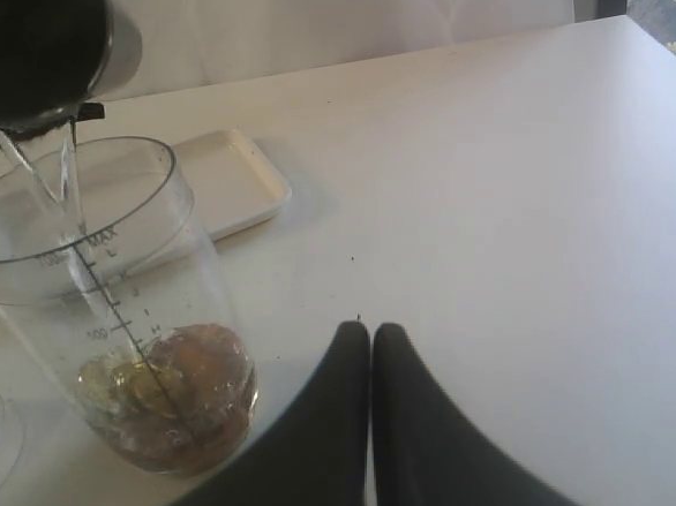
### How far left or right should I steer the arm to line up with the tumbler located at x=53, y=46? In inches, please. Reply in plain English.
4.4 inches left, roughly.

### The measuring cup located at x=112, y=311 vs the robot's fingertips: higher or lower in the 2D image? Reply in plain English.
The measuring cup located at x=112, y=311 is higher in the 2D image.

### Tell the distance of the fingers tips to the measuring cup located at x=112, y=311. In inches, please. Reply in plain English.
5.1 inches away.

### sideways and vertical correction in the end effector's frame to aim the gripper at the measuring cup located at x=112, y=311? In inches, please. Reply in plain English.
The gripper should go 3.6 inches left and 1.1 inches down.

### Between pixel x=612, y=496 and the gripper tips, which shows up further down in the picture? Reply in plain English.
In the picture, pixel x=612, y=496 appears further down.

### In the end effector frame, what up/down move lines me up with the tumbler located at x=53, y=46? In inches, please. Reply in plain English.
A correction of 2.5 inches up.

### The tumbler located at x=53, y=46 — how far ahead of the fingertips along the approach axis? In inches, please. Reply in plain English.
4.6 inches from the fingertips.

